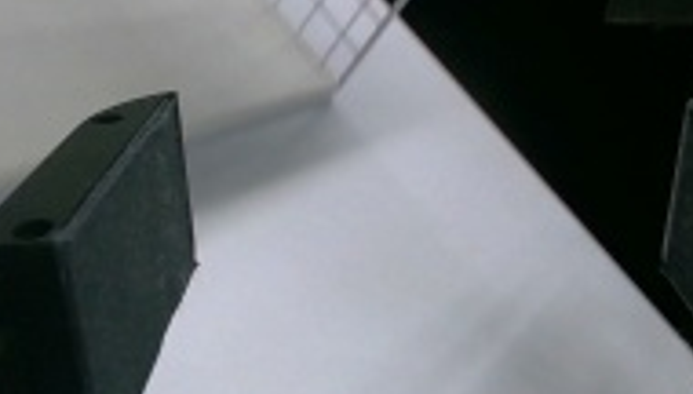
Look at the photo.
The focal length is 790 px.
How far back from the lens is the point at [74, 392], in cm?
~7.7 centimeters

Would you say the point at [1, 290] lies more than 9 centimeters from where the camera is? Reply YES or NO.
NO

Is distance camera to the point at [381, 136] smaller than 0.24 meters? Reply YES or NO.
NO

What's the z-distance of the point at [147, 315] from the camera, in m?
~0.094 meters

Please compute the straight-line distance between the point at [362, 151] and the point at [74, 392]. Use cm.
~40.5 centimeters

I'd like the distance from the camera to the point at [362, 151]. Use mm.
~477 millimeters

